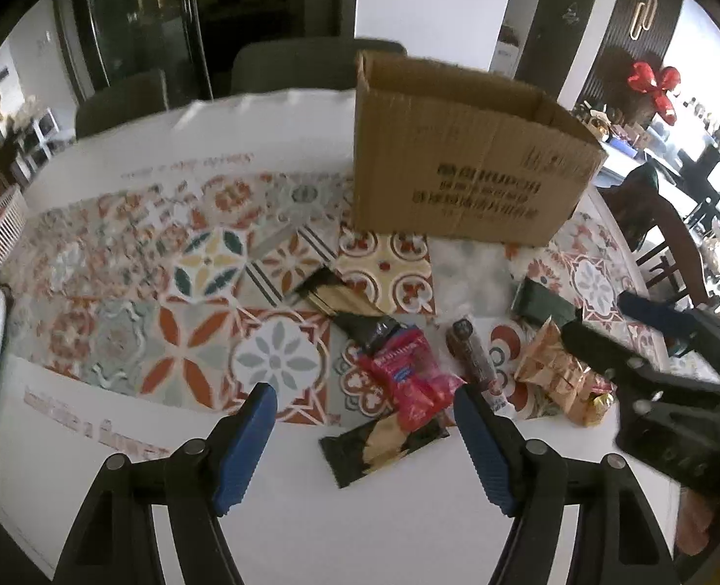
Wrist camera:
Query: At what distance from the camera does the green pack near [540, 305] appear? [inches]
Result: 10.3
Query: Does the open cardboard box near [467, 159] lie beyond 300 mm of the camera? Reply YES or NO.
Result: NO
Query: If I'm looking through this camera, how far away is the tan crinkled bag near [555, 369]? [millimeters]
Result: 210
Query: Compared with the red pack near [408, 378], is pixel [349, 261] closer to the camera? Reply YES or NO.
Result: NO
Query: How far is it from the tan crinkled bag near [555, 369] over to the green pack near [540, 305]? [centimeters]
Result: 7.4
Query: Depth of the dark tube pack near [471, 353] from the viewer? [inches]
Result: 9.0
